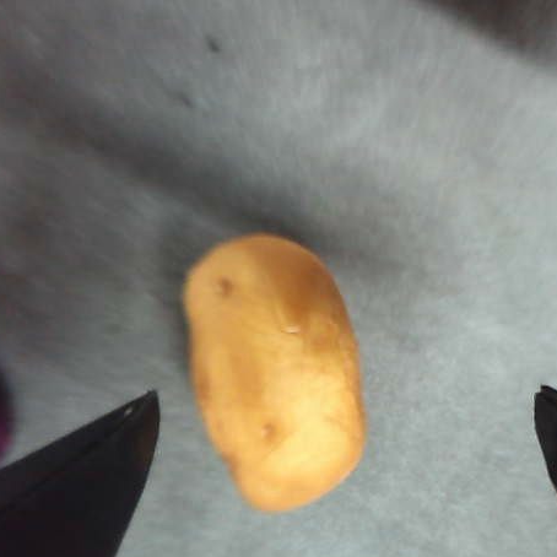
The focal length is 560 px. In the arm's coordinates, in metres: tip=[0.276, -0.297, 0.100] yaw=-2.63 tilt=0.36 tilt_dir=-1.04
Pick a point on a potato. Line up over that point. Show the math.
Potato: pixel (276, 367)
Going straight down, the gripper lands at: (350, 376)
Offset right in the image ≈ -0.023 m
Offset up in the image ≈ 0.005 m
Image right, in the arm's axes = (cos(yaw), sin(yaw)) = (cos(-2.63), sin(-2.63)) = (-0.872, -0.490)
Image up, in the arm's axes = (-sin(yaw), cos(yaw)) = (0.490, -0.872)
Move = offset right * image right + offset up * image up = -0.023 * (-0.872, -0.490) + 0.005 * (0.490, -0.872) = (0.023, 0.007) m
New position = tip + move = (0.276, -0.297) + (0.023, 0.007) = (0.299, -0.290) m
Distance to move = sqrt(0.023^2 + 0.007^2) = 0.024 m
Lined up before the move (within 0.02 m)? 0.024 >= 0.02, so no
